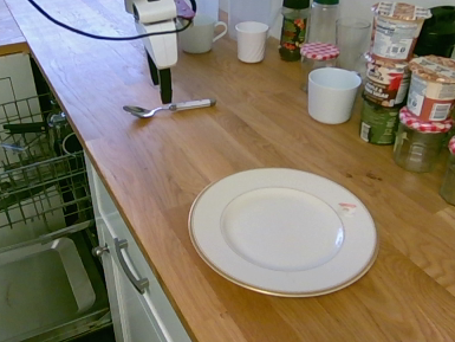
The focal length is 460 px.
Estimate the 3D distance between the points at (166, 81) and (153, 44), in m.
0.101
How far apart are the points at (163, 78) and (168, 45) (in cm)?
8.8
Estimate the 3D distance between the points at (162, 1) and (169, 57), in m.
0.090
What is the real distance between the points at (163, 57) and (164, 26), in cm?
5.0
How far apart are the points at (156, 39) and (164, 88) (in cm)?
12.0
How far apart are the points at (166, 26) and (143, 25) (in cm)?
3.7
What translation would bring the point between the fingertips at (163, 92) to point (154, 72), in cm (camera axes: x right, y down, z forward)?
-2.1, -4.3, 1.4
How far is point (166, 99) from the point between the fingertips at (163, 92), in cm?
5.0
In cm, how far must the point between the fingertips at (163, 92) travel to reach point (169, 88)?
6.4
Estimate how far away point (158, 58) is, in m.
0.767
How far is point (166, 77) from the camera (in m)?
0.836
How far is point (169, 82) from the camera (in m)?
0.846
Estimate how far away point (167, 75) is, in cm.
83.3
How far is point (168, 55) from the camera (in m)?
0.769
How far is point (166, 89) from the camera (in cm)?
85.5
